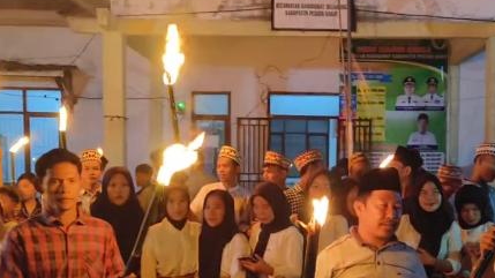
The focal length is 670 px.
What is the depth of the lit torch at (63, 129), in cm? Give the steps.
Edge pixels: (63, 104), (62, 148)
Real span: about 23.7 cm
Span in pixels = sqrt((63 - 62)^2 + (148 - 104)^2) = 44 px
Depth = focal length * real span / span in pixels = 670 * 23.7 / 44 = 360.9 cm
